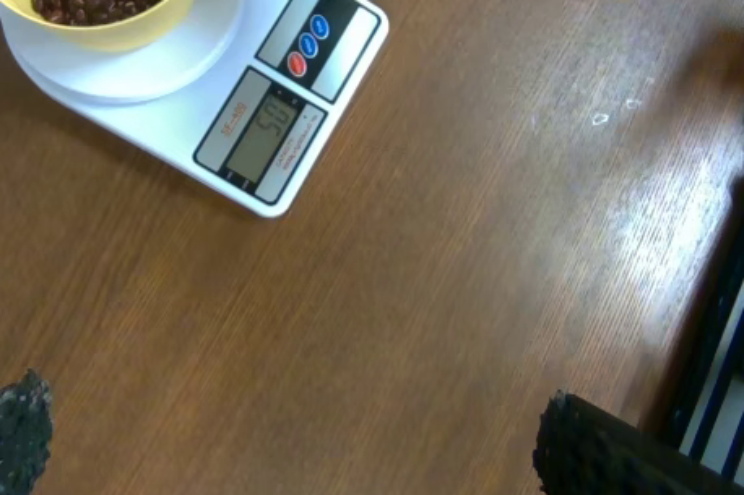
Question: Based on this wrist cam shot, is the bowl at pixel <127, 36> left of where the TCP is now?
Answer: yep

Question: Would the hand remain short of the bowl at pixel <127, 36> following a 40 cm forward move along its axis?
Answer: nope

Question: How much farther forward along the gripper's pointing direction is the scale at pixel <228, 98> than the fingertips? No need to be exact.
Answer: 10 in

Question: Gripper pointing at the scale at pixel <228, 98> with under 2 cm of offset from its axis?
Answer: nope

